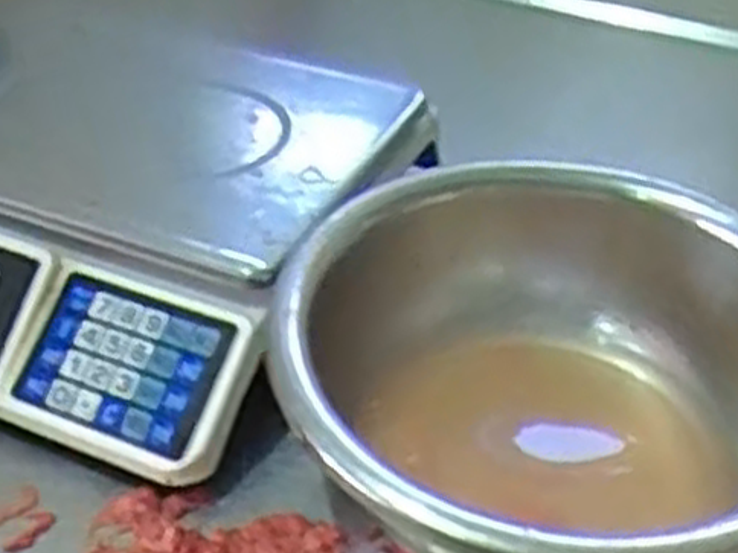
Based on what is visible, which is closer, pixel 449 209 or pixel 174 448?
pixel 174 448

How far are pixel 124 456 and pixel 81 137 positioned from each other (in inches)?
19.97

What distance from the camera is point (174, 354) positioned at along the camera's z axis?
613 millimetres

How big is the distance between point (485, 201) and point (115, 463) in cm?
25.3

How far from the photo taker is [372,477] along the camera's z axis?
0.499 metres

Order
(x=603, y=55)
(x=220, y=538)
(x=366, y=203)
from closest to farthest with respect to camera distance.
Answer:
1. (x=220, y=538)
2. (x=366, y=203)
3. (x=603, y=55)

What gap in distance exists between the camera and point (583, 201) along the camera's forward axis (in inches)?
25.88

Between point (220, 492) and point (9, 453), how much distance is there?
12.1 centimetres

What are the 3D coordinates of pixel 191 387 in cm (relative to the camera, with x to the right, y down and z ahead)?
(-9.4, 5.9, 60.2)

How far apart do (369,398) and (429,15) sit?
0.515 m

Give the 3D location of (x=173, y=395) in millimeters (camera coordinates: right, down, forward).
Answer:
(-103, 63, 599)

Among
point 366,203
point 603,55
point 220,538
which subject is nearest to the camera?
point 220,538

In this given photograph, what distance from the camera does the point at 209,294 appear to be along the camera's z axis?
0.620 meters

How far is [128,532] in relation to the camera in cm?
59.2

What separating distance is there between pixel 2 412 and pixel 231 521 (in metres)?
0.143

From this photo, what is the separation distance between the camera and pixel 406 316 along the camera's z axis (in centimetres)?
65.1

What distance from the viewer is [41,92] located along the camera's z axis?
0.972 metres

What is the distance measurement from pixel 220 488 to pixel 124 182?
0.554m

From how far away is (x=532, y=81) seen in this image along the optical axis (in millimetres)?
1109

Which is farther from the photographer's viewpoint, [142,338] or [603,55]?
[603,55]

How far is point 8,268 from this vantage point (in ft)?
2.117

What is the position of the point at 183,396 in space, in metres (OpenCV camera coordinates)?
(-0.098, 0.064, 0.600)
